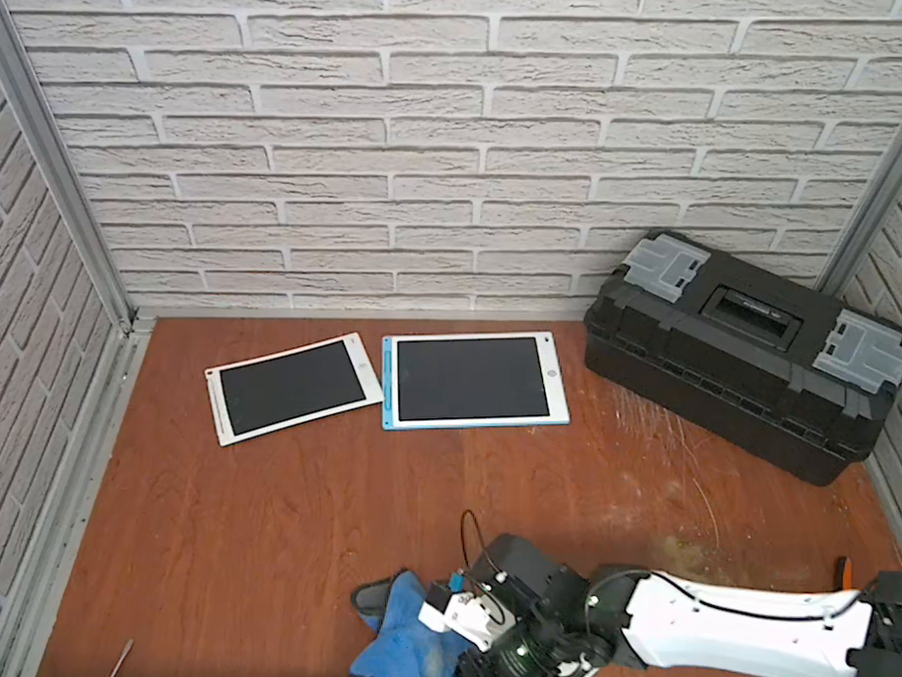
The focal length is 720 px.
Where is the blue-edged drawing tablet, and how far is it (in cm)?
(428, 380), 113.8 cm
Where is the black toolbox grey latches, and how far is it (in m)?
(807, 383), 0.927 m
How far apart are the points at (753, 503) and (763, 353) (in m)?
0.215
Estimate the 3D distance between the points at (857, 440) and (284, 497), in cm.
76.6
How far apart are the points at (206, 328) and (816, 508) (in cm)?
98.1
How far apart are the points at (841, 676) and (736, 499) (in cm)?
56.8
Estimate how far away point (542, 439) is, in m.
1.077
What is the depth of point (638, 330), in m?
1.022
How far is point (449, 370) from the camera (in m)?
1.154
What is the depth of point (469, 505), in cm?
101.3
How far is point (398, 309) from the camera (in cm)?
125.8
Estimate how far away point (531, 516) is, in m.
1.005
